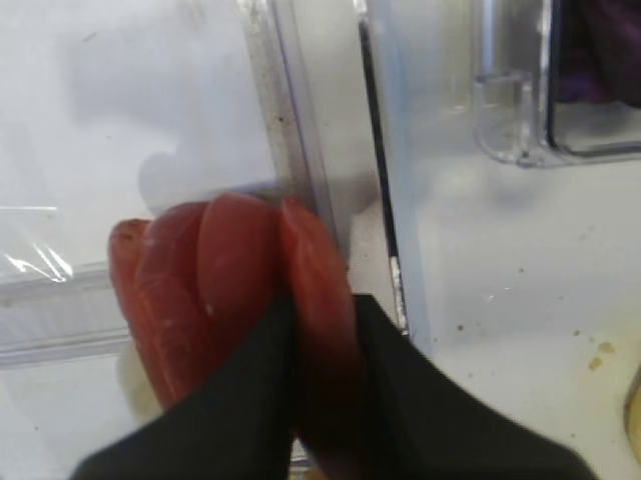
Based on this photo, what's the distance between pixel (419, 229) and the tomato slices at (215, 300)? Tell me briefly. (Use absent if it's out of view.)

Looks like 3.1 inches.

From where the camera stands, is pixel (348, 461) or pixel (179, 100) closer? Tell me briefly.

Pixel (348, 461), by the look of it.

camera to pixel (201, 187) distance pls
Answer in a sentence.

I'd say 6.7 inches.

